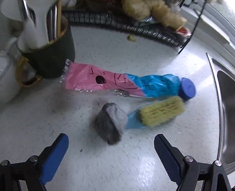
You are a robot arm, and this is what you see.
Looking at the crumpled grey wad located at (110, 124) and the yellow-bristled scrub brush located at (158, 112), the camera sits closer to the crumpled grey wad.
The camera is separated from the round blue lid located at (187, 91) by 0.21 metres.
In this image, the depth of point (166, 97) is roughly 0.20 metres.
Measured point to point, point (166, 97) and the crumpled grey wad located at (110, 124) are 0.12 metres apart.
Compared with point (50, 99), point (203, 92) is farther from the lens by 0.05 metres.
